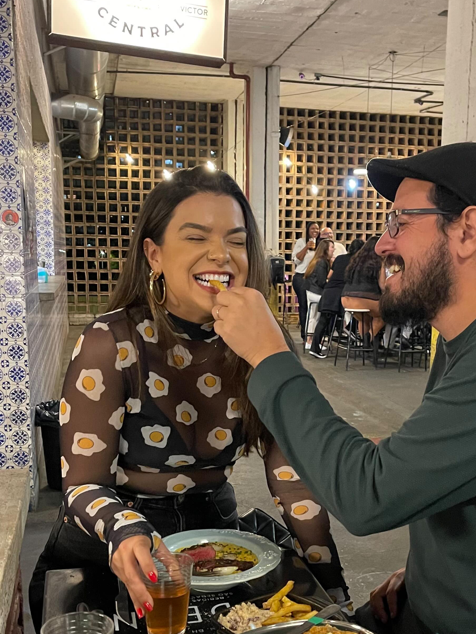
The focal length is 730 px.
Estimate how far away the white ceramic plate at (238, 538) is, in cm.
138.7
